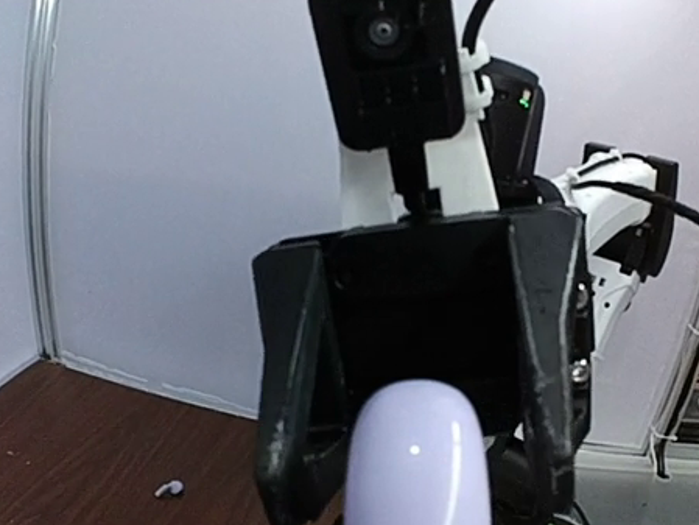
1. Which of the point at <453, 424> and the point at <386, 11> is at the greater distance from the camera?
The point at <386, 11>.
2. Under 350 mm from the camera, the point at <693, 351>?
No.
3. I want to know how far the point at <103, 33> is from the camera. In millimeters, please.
677 mm.
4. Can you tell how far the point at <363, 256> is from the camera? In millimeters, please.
146 mm.
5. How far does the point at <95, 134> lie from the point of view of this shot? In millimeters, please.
718 mm.
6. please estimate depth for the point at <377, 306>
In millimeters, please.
150 mm.
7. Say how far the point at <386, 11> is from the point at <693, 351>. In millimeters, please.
689 mm.
